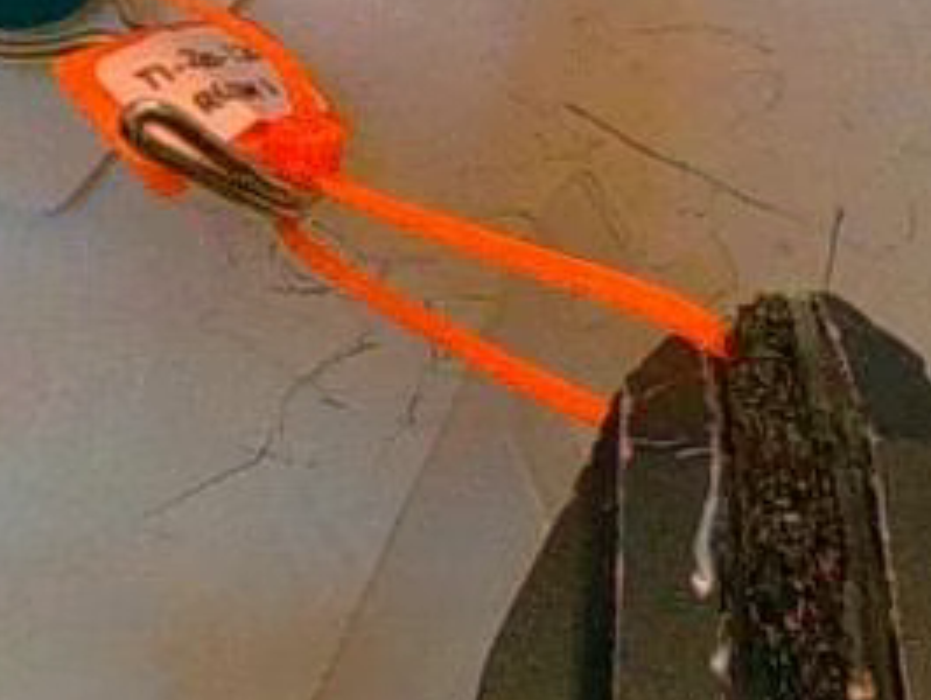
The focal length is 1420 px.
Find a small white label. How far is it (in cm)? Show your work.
Location: (190, 68)
Edges: (116, 50), (289, 106)
Span in pixels = sqrt((289 - 116)^2 + (106 - 50)^2) = 182 px
Actual span ≈ 1.4 cm
Depth = focal length * actual span / span in pixels = 1420 * 1.4 / 182 = 10.9 cm
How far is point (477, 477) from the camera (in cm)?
14.2
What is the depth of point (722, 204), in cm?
13.4
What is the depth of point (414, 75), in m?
0.125
